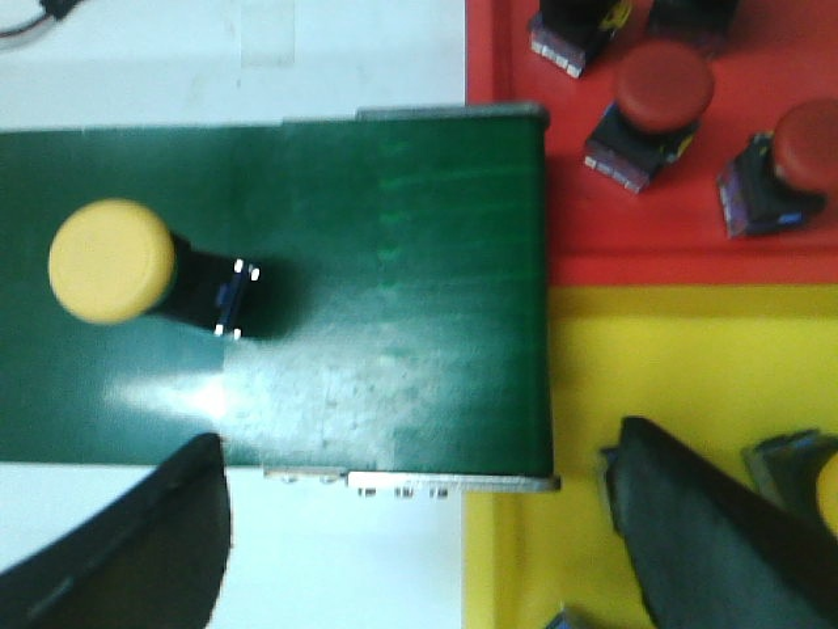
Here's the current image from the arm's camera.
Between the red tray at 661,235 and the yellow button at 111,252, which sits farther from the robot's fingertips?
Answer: The red tray
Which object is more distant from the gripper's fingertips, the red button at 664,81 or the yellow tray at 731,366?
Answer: The yellow tray
